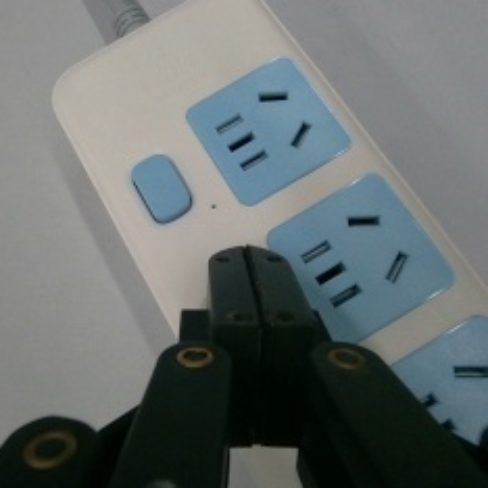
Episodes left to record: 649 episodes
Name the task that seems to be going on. Possibly pressing a power strip's switch.
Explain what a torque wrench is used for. A torque wrench is used to tighten a nut or bolt to a specific torque.
Do you know how wide the small blue switch at pixel [161, 188] is in centimetres? Number only. 1.2
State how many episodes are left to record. There are 649 episodes left to record.
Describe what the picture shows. A closed black gripper is held over a white power strip with light blue sockets and a blue switch, lying on a plain grey surface.
